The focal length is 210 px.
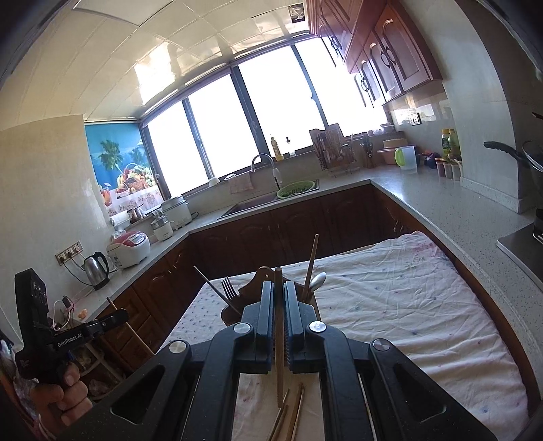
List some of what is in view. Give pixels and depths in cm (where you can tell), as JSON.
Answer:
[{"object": "holder", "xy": [237, 305], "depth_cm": 35.0}, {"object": "table", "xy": [406, 305], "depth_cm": 34.8}, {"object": "spoon", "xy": [317, 281], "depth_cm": 29.2}, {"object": "kettle", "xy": [97, 269], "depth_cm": 101.5}, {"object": "fork", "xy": [229, 288]}]

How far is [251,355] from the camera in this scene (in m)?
0.067

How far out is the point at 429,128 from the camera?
100.2 cm

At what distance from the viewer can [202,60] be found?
1.455m

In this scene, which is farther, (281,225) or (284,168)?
(284,168)

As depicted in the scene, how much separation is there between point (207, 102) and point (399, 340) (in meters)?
2.458

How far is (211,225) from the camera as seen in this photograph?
5.081ft

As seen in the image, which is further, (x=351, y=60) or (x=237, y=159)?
(x=237, y=159)

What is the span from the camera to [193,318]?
1.838 feet

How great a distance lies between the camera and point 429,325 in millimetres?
278

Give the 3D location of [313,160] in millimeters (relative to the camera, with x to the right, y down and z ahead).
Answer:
(324, -627, 1733)

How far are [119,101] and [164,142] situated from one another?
2.715 ft

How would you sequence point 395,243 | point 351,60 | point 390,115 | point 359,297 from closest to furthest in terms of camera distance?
1. point 359,297
2. point 395,243
3. point 351,60
4. point 390,115

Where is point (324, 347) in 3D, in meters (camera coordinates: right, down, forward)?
(0.017, 0.041, 0.065)

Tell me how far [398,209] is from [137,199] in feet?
7.544

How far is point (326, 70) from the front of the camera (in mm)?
1542

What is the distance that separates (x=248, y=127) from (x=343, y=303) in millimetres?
1978

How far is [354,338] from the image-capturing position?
0.337 meters
